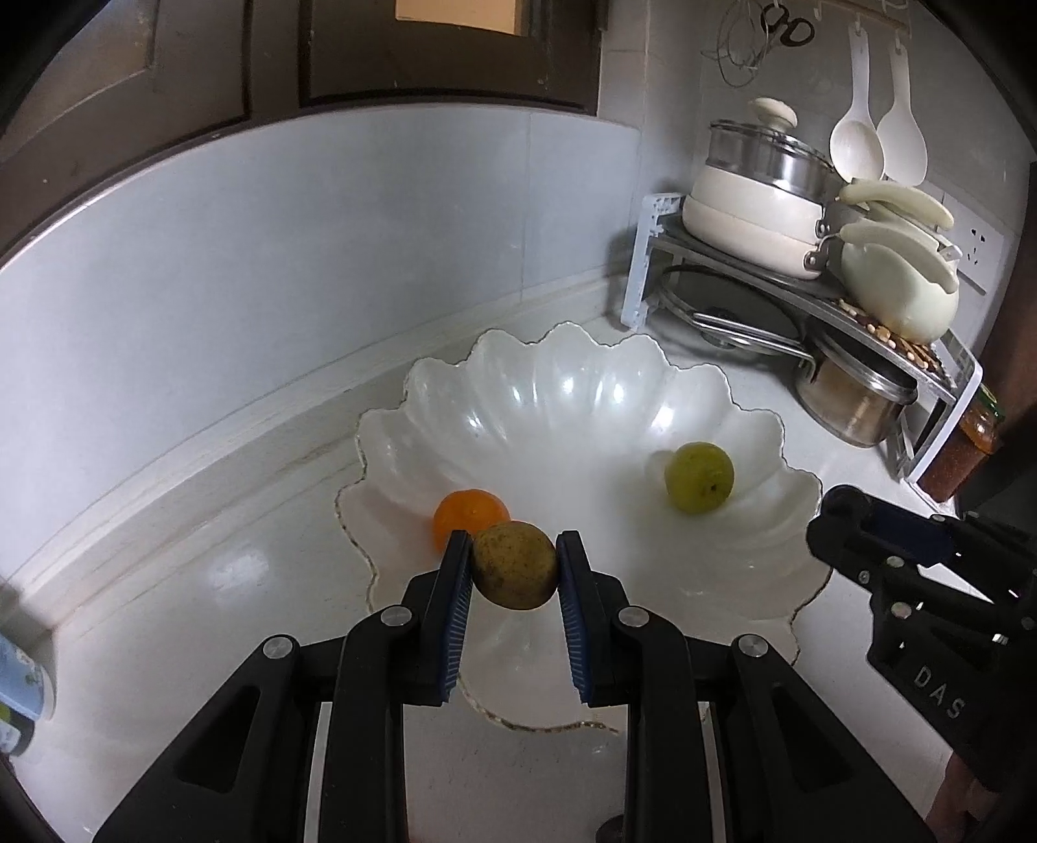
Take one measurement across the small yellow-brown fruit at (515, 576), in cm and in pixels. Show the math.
Physical span ≈ 2.5 cm
Edge pixels: (515, 521), (515, 609)
Span in the image = 609 − 521 = 88 px
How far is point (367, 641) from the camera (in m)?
0.064
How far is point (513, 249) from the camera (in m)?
0.343
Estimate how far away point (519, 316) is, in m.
0.382
